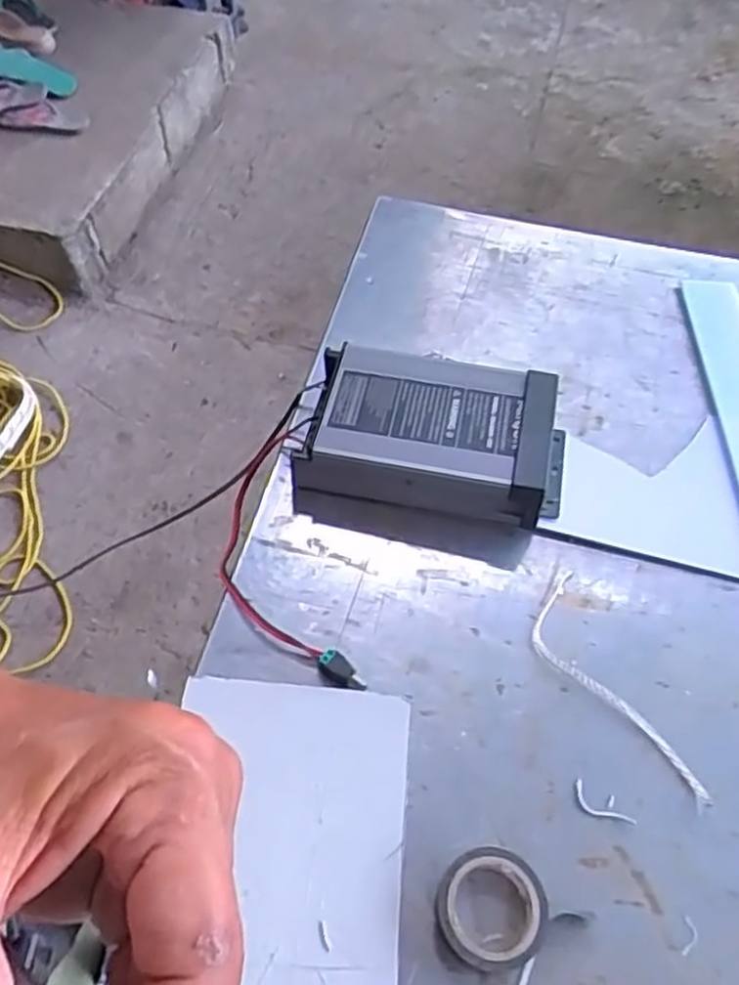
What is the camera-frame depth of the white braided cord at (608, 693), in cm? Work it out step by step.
Edges: (554, 578), (700, 812)
True span across the line of sight ≈ 17.4 cm
Apparent span = sqrt((700 - 554)^2 + (812 - 578)^2) = 276 px
Focal length ≈ 770 px
Distance = focal length * true span / apparent span = 770 * 17.4 / 276 = 48.5 cm
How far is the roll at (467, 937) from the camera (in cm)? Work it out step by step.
Edges: (491, 846), (491, 972)
True span across the line of sight ≈ 6.6 cm
Apparent span = 972 - 846 = 126 px
Distance = focal length * true span / apparent span = 770 * 6.6 / 126 = 40.3 cm
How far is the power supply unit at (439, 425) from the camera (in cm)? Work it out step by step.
Edges: (314, 414), (550, 453)
True span across the line of sight ≈ 17.6 cm
Apparent span = sqrt((550 - 314)^2 + (453 - 414)^2) = 239 px
Distance = focal length * true span / apparent span = 770 * 17.6 / 239 = 56.7 cm
